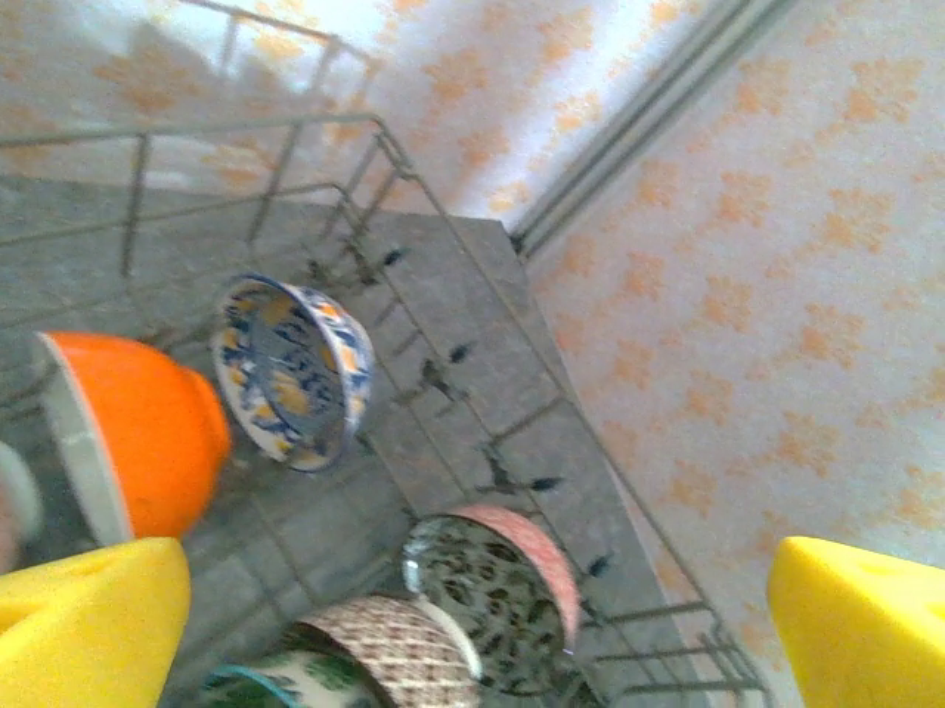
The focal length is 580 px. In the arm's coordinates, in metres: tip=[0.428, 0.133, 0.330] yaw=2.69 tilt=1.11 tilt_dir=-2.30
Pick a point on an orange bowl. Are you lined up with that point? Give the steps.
Orange bowl: pixel (141, 428)
Spot straight below the gripper: (239, 668)
Error right in the image ≈ -0.065 m
Error up in the image ≈ 0.079 m
Image right, in the arm's axes = (cos(yaw), sin(yaw)) = (cos(2.69), sin(2.69)) = (-0.900, 0.436)
Image up, in the arm's axes = (-sin(yaw), cos(yaw)) = (-0.436, -0.900)
Move = error right × image right + error up × image up = -0.065 × (-0.900, 0.436) + 0.079 × (-0.436, -0.900) = (0.024, -0.099) m
New position = tip + move = (0.428, 0.133) + (0.024, -0.099) = (0.452, 0.034) m
Length of the move = √(0.024² + (-0.099)²) = 0.102 m
Lined up (within 0.02 m)? 0.102 ≥ 0.02, so no
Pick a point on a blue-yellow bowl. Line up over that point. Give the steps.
Blue-yellow bowl: pixel (288, 369)
Spot straight below the gripper: (239, 668)
Error right in the image ≈ 0.001 m
Error up in the image ≈ 0.182 m
Image right, in the arm's axes = (cos(yaw), sin(yaw)) = (cos(2.69), sin(2.69)) = (-0.900, 0.436)
Image up, in the arm's axes = (-sin(yaw), cos(yaw)) = (-0.436, -0.900)
Move = error right × image right + error up × image up = 0.001 × (-0.900, 0.436) + 0.182 × (-0.436, -0.900) = (-0.080, -0.163) m
New position = tip + move = (0.428, 0.133) + (-0.080, -0.163) = (0.348, -0.030) m
Length of the move = √((-0.080)² + (-0.163)²) = 0.182 m
Lined up to begin with (within 0.02 m)? 0.182 ≥ 0.02, so no
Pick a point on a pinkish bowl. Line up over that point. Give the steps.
Pinkish bowl: pixel (495, 574)
Spot straight below the gripper: (239, 668)
Error right in the image ≈ 0.146 m
Error up in the image ≈ 0.061 m
Image right, in the arm's axes = (cos(yaw), sin(yaw)) = (cos(2.69), sin(2.69)) = (-0.900, 0.436)
Image up, in the arm's axes = (-sin(yaw), cos(yaw)) = (-0.436, -0.900)
Move = error right × image right + error up × image up = 0.146 × (-0.900, 0.436) + 0.061 × (-0.436, -0.900) = (-0.158, 0.009) m
New position = tip + move = (0.428, 0.133) + (-0.158, 0.009) = (0.270, 0.142) m
Length of the move = √((-0.158)² + 0.009²) = 0.158 m
Lined up to begin with (within 0.02 m)? 0.158 ≥ 0.02, so no
